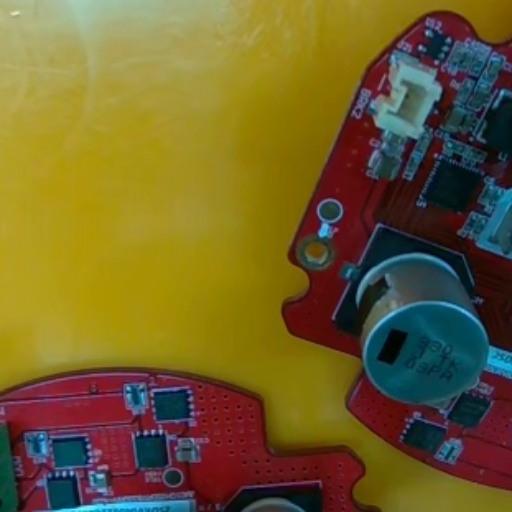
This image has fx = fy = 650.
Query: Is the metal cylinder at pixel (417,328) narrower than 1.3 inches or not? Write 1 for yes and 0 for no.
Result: 1
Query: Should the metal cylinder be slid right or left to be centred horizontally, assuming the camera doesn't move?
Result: left
